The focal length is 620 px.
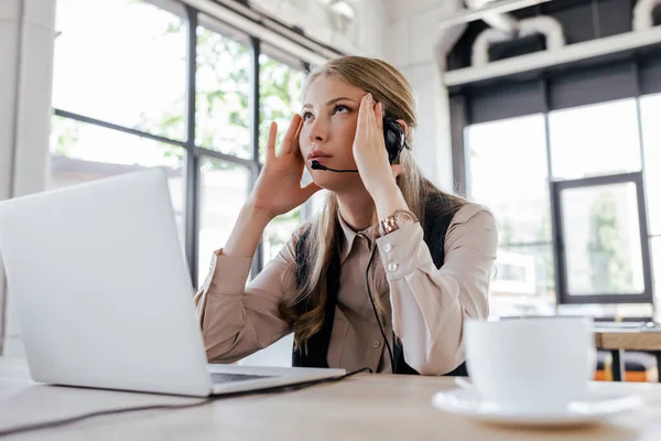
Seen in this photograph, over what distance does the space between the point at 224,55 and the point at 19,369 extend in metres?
4.02

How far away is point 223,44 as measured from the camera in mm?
4812

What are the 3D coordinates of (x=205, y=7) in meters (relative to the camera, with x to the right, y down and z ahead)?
(-0.87, -1.49, 4.34)

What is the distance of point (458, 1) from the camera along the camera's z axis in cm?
580

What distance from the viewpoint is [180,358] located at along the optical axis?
2.23 feet

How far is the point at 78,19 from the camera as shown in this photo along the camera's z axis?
12.0 ft

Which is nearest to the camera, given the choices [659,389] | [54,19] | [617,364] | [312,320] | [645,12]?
[659,389]

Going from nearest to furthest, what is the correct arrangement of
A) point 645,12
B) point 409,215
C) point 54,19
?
point 409,215 → point 54,19 → point 645,12

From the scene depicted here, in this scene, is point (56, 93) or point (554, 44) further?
point (554, 44)

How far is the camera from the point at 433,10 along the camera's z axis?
6.03 metres

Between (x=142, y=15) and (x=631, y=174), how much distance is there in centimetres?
399

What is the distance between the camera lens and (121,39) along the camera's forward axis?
3.92 metres

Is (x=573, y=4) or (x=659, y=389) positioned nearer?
(x=659, y=389)

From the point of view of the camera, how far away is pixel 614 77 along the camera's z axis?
17.6 feet

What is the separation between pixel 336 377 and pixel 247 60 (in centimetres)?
444

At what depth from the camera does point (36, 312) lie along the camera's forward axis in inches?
32.9

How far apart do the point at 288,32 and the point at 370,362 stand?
406 cm

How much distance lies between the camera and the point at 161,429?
54cm

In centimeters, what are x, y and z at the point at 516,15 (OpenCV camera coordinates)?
(174, -191, 581)

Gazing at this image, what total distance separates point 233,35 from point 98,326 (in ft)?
14.6

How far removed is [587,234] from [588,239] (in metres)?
0.05

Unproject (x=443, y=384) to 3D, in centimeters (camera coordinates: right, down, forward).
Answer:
(15, 21, 81)
